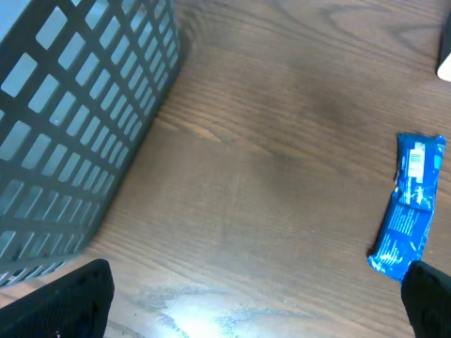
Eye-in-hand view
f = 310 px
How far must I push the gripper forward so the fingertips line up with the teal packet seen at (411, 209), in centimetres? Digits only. 24.5
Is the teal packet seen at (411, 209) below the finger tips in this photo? no
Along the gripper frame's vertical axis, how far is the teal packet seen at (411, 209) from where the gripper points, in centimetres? 13.8 down
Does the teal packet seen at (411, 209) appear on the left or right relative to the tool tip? right
